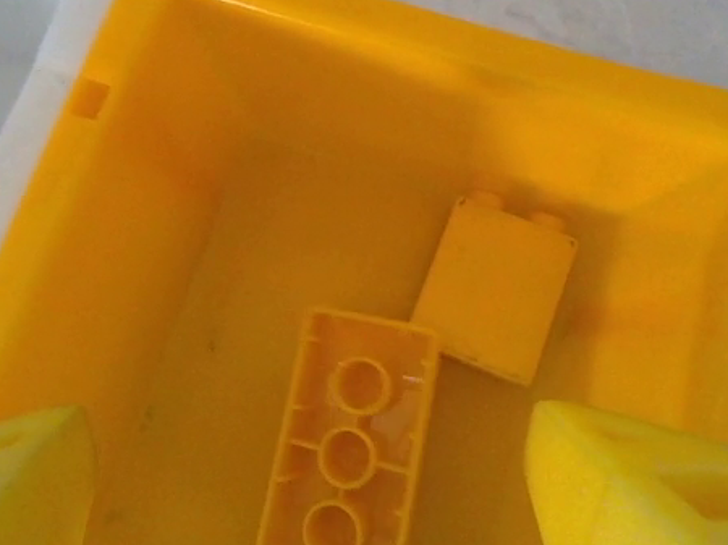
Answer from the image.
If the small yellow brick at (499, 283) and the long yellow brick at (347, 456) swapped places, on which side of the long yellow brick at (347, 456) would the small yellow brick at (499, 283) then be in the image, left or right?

left

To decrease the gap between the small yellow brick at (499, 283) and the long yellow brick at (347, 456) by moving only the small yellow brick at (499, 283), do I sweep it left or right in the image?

left

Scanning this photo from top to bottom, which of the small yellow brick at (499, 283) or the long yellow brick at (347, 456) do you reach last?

the long yellow brick

